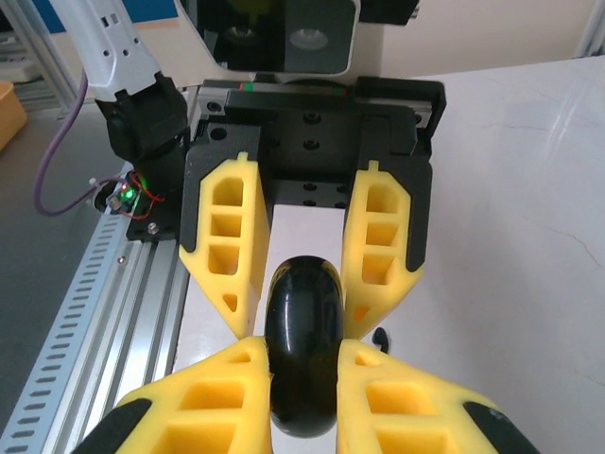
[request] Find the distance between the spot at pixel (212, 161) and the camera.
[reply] 13.4 centimetres
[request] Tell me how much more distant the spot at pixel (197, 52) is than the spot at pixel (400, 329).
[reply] 35.5 centimetres
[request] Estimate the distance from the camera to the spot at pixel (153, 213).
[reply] 46.4 centimetres
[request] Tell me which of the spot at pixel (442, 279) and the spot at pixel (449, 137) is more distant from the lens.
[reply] the spot at pixel (449, 137)
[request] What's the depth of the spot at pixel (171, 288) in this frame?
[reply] 39.7 centimetres
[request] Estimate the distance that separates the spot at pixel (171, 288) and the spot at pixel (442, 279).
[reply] 28.1 centimetres
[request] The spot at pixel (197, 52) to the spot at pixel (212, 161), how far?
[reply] 65.0 centimetres
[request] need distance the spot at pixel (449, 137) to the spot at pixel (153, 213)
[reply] 42.0 centimetres
